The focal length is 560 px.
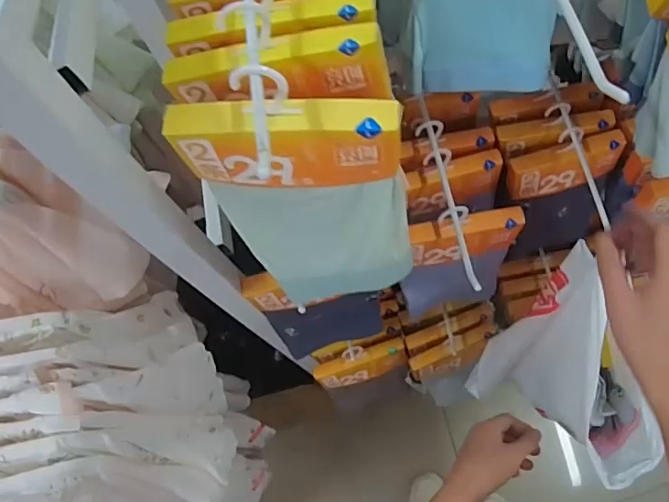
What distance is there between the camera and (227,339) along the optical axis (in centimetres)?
133.9

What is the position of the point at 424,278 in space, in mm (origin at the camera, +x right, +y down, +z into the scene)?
(103, 31, 633)

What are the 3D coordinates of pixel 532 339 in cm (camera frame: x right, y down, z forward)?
(25.1, 11.1, 67.7)

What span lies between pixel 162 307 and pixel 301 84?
0.469 m

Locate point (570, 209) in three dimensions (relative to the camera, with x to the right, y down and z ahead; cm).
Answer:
(29.1, -5.7, 65.8)

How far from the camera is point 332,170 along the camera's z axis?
34.1 cm

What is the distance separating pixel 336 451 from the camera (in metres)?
1.450

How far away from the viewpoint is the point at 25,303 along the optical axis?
0.593 meters

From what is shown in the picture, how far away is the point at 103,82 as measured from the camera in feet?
2.297

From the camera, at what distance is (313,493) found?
1.517 metres

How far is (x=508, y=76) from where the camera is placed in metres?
0.476

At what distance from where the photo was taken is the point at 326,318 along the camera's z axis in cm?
65.1

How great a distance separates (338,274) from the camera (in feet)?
1.445
